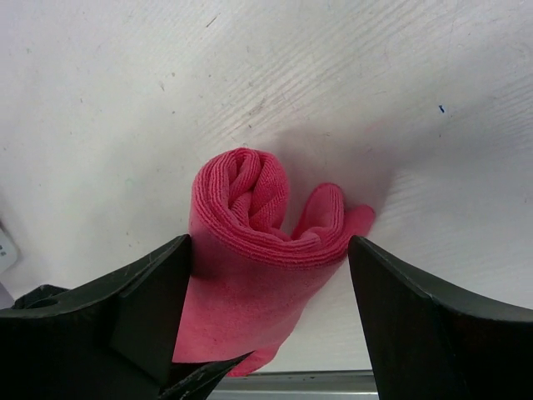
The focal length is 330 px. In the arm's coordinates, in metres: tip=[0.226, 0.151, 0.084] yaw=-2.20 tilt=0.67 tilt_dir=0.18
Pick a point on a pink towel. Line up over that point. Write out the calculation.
Pink towel: at (256, 277)
Where the gripper would land: (270, 244)
Error right in the picture ≈ 0.002 m
Error up in the picture ≈ -0.007 m
Picture right, in the arm's axes = (cos(yaw), sin(yaw)) = (cos(-2.20), sin(-2.20)) = (-0.589, -0.808)
Picture up, in the arm's axes = (-sin(yaw), cos(yaw)) = (0.808, -0.589)
Move = error right × picture right + error up × picture up = 0.002 × (-0.589, -0.808) + (-0.007) × (0.808, -0.589) = (-0.007, 0.003) m
New position = tip + move = (0.226, 0.151) + (-0.007, 0.003) = (0.219, 0.154) m
Distance to move = √((-0.007)² + 0.003²) = 0.008 m
Lined up already (within 0.02 m)? 0.008 < 0.02, so yes
